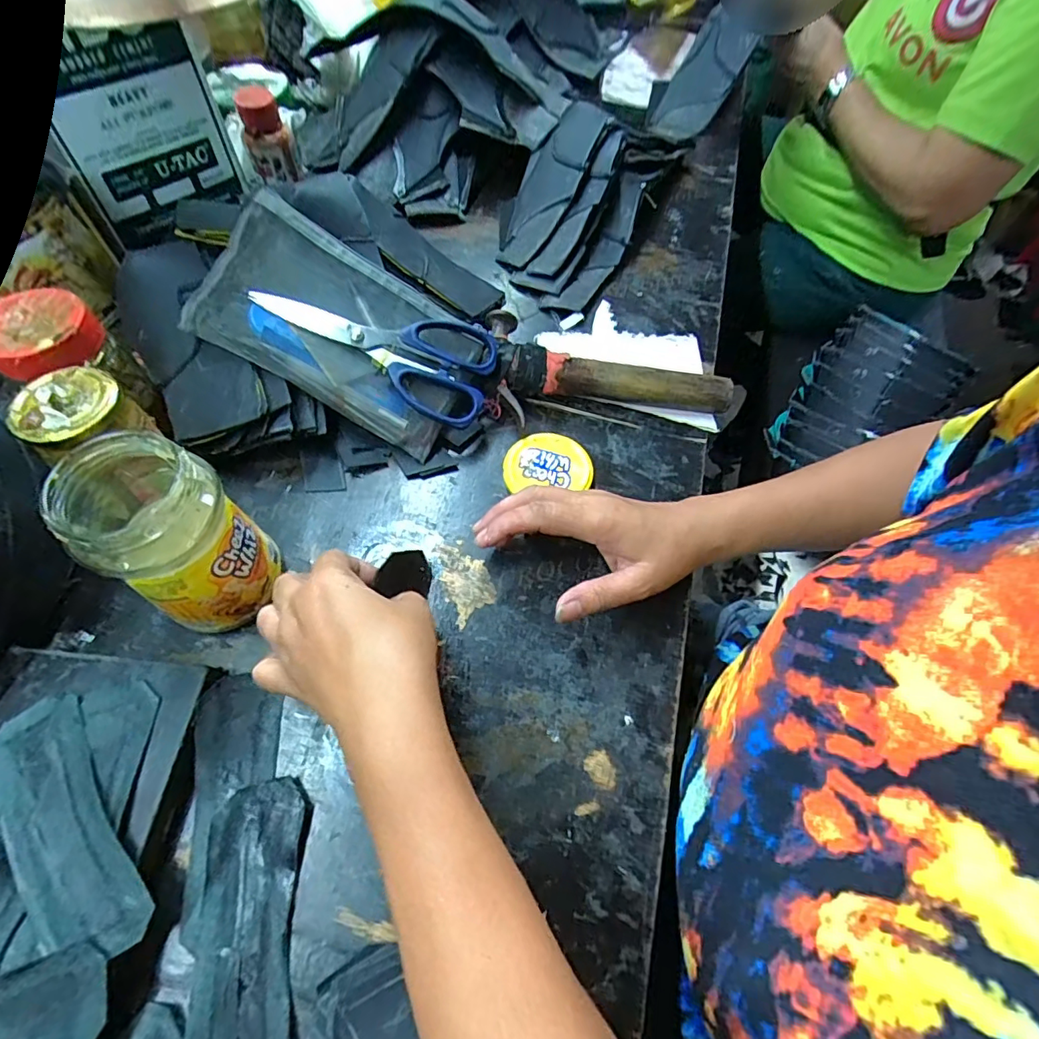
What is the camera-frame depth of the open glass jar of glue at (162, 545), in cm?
32.0
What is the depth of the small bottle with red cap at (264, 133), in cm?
55.3
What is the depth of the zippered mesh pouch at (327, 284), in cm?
41.8
